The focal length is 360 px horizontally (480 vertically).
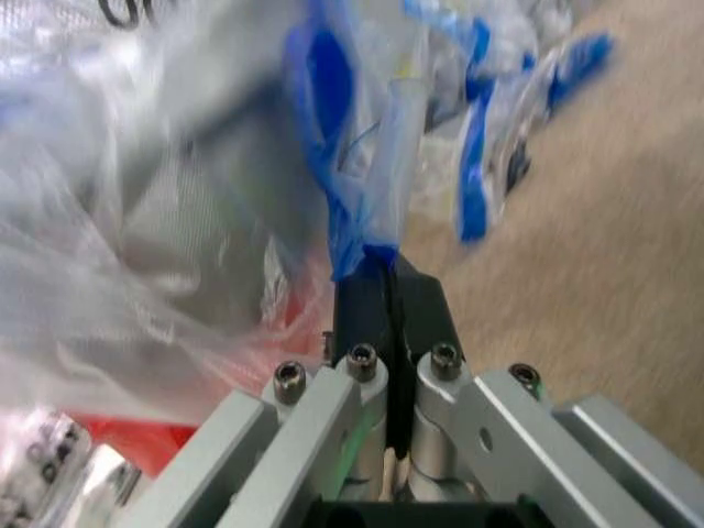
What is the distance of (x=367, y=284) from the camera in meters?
0.119

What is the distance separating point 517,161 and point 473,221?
118 millimetres

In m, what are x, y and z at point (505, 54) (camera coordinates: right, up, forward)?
(0.270, 0.279, 0.622)

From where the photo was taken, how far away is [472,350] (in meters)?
0.475

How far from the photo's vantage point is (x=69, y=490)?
36.3cm

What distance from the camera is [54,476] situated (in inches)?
14.08

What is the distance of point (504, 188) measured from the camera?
0.584 m

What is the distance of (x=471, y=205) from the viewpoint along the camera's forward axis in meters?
0.549

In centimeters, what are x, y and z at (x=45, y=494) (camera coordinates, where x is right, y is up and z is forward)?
(-30.2, -16.8, 35.2)

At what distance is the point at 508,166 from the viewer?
586mm

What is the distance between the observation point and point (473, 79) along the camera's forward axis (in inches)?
25.63

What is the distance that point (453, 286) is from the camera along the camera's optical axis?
553mm

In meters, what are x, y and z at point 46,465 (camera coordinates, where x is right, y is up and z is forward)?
(-0.305, -0.149, 0.355)
